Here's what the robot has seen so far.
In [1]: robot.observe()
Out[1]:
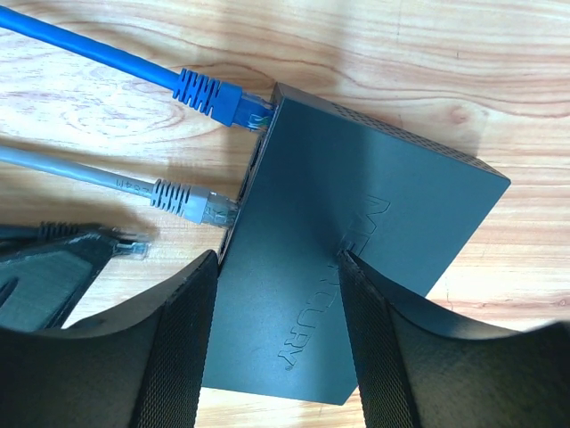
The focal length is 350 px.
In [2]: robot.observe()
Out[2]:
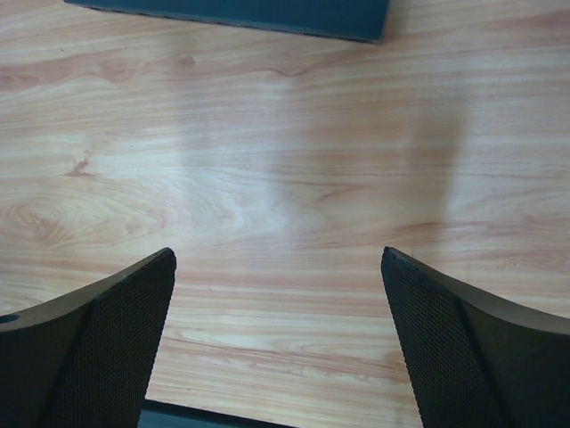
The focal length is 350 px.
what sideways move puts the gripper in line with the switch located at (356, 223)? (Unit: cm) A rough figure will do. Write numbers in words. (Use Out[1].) three centimetres to the right
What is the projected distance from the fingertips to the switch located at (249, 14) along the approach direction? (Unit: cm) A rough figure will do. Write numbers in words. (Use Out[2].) eight centimetres
